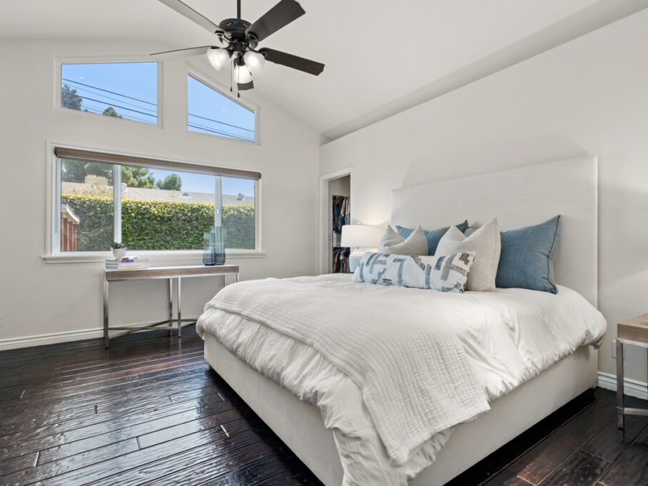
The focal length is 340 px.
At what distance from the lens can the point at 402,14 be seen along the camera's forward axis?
9.13 feet

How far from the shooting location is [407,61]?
323cm

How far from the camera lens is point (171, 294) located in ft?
12.8

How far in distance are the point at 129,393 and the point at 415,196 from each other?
116 inches

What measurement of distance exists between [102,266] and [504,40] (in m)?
4.38

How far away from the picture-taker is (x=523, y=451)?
5.03 feet

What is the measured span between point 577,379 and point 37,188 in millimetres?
4775

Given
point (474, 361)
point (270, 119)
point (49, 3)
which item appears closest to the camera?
point (474, 361)

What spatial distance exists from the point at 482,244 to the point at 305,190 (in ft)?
10.9

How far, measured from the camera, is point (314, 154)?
205 inches

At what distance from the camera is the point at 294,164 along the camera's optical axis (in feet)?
16.5

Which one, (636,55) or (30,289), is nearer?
(636,55)

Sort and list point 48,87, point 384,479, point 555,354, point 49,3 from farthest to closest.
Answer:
point 48,87
point 49,3
point 555,354
point 384,479

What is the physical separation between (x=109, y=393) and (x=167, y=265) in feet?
6.47

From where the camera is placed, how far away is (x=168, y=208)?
13.7 ft

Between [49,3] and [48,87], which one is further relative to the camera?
[48,87]

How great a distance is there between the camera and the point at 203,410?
2.02m

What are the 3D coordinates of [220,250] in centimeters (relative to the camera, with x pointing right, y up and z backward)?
(-123, -9, -412)

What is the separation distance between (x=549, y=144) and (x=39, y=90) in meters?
4.68

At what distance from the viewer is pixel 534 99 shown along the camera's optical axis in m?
2.61

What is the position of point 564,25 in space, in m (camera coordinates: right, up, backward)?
(1.75, 1.57, -2.40)

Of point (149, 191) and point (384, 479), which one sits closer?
point (384, 479)

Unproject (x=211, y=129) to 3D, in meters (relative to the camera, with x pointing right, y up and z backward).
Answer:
(-1.45, 1.48, -4.47)
